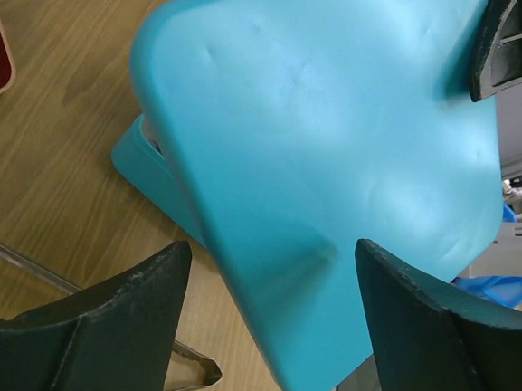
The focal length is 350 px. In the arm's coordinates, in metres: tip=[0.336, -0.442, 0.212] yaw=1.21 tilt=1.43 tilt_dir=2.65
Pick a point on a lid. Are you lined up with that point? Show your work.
Lid: at (336, 149)
Going straight down, the gripper lands at: (271, 248)
Gap right in the picture ≈ 0.007 m
Gap up in the picture ≈ 0.035 m
Picture right, in the arm's axes = (cos(yaw), sin(yaw)) = (cos(1.21), sin(1.21)) = (0.353, 0.936)
Picture up, in the arm's axes = (-sin(yaw), cos(yaw)) = (-0.936, 0.353)
Move = gap right × picture right + gap up × picture up = 0.007 × (0.353, 0.936) + 0.035 × (-0.936, 0.353) = (-0.030, 0.019) m
Goal = tip + move = (0.336, -0.442) + (-0.030, 0.019) = (0.306, -0.423) m
Distance to move = √((-0.030)² + 0.019²) = 0.036 m
Lined up (within 0.02 m)? 0.036 ≥ 0.02, so no
